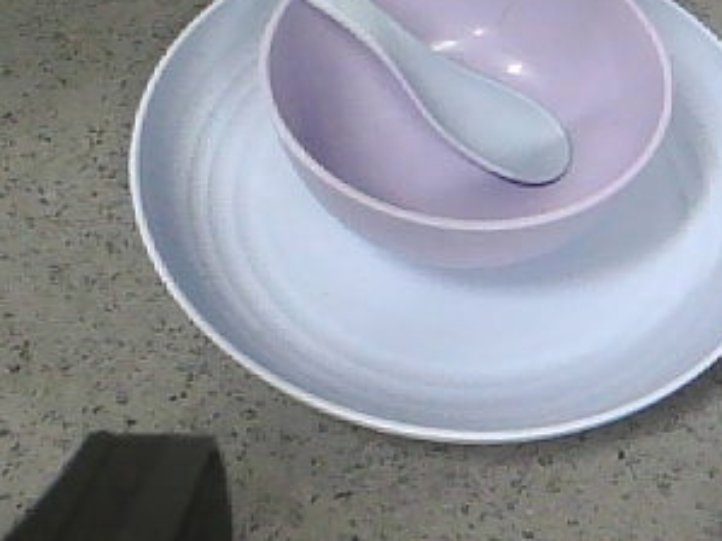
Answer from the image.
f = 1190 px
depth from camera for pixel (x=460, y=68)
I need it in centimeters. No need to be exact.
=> 43 cm
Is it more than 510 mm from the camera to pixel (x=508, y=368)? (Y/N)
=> N
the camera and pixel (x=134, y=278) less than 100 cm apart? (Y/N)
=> Y
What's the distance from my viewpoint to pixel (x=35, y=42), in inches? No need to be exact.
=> 19 in
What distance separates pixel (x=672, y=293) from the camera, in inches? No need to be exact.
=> 16 in
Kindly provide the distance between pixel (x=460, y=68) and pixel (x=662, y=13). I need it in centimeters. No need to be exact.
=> 9 cm
